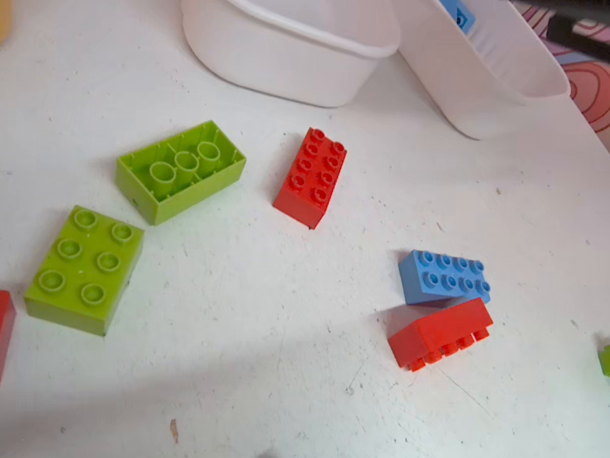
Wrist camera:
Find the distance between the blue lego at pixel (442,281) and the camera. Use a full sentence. The blue lego at pixel (442,281) has a depth from the camera of 0.290 metres.
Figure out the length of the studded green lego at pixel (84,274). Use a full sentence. Measured end to end, the studded green lego at pixel (84,274) is approximately 0.051 metres.
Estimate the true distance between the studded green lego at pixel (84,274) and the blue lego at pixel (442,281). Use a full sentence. The direct distance between the studded green lego at pixel (84,274) and the blue lego at pixel (442,281) works out to 0.212 metres.
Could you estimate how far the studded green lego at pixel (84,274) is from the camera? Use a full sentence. In this image, the depth of the studded green lego at pixel (84,274) is roughly 0.185 metres.
